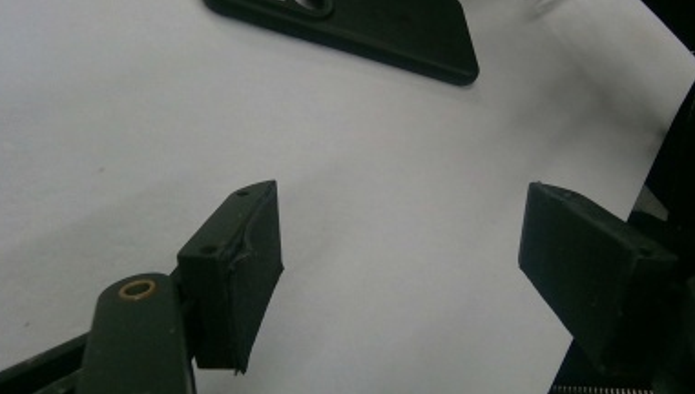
<question>Tell me the distance from the camera to the spot at (683, 383). Give it in inches.</question>
<answer>2.5</answer>
<question>What's the depth to the case seen at (358, 20) in inches?</question>
<answer>8.7</answer>
<question>If I'm looking through this camera, how far away is the spot at (400, 331) in inches?</question>
<answer>6.3</answer>
